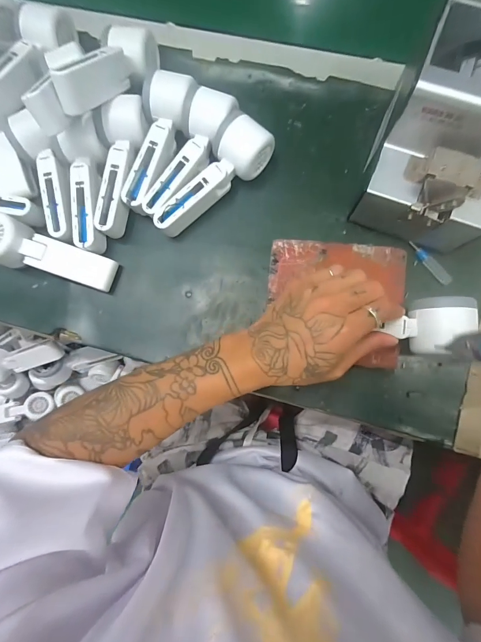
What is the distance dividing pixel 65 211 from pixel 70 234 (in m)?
0.031

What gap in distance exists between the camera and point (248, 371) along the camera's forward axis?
0.974ft

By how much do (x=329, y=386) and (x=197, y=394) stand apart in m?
0.167

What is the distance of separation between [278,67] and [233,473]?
52.0cm

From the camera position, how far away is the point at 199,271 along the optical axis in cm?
41.7

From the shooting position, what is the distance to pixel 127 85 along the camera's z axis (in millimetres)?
398

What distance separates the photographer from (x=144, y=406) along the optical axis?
11.59 inches

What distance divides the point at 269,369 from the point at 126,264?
246 mm

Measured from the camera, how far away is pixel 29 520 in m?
0.224

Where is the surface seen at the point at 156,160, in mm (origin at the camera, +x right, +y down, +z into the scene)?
(-99, -189, 391)

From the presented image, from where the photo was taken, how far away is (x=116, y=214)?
0.393 meters

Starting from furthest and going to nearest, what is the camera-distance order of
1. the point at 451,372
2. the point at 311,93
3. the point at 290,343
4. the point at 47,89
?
1. the point at 311,93
2. the point at 451,372
3. the point at 47,89
4. the point at 290,343

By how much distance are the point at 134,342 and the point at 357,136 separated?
0.374 meters

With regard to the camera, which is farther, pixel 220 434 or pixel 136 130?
pixel 220 434

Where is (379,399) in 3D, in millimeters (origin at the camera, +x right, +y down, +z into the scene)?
(158, 89, 376)

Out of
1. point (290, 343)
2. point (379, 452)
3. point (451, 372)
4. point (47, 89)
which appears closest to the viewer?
point (290, 343)

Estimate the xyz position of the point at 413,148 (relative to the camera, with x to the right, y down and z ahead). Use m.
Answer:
(0.169, -0.168, 0.324)

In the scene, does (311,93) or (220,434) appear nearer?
(311,93)

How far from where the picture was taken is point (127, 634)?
19.6cm

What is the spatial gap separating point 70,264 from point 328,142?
0.353m

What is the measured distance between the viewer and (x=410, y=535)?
2.913 ft

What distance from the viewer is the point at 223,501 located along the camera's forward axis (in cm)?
35.9

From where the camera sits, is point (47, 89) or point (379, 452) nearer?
point (47, 89)
